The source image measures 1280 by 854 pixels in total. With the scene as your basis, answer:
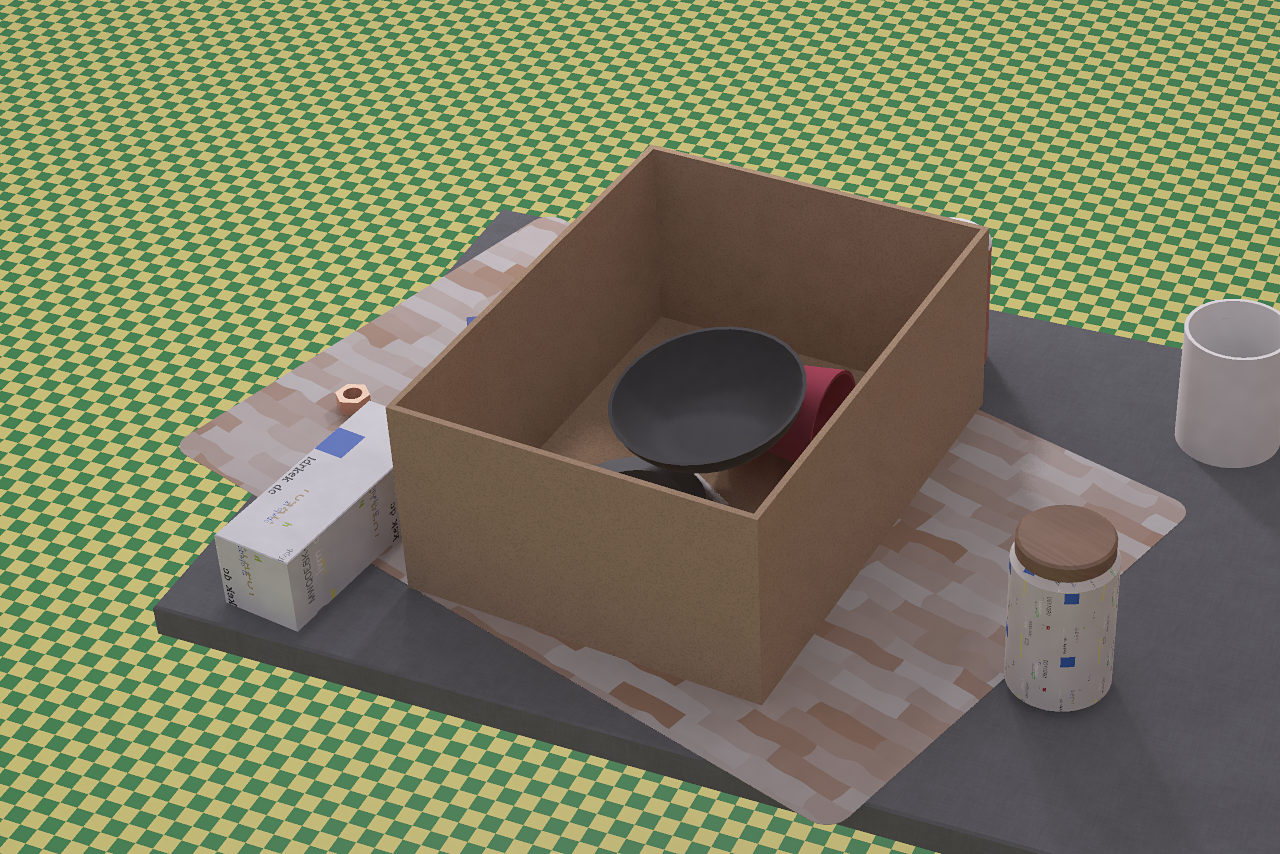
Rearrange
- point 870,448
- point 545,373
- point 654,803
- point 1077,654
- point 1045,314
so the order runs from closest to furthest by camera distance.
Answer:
point 1077,654 < point 870,448 < point 545,373 < point 654,803 < point 1045,314

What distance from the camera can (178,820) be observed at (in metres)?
2.809

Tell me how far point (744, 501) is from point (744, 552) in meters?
0.262

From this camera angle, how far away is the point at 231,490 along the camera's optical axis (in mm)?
3250

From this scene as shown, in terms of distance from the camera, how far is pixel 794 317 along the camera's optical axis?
225.0 cm

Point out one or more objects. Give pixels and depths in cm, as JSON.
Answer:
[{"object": "jar", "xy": [1062, 608], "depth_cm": 184.9}, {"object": "box", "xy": [314, 525], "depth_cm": 201.5}]

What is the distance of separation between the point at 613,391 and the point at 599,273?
0.455ft

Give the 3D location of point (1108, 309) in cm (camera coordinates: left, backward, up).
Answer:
(-59.9, -346.8, 15.0)

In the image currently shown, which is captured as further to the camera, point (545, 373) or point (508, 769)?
point (508, 769)

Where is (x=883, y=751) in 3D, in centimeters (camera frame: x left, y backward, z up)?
(-17.0, -189.1, -22.6)

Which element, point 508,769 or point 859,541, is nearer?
point 859,541

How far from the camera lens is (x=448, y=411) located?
6.659 ft

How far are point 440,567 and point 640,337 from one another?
360 mm

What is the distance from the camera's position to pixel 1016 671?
6.260 feet

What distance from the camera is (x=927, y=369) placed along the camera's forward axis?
206.4 centimetres

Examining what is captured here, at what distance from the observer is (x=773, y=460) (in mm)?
2156

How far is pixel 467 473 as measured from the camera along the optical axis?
6.400 ft

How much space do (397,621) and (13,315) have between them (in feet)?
5.576
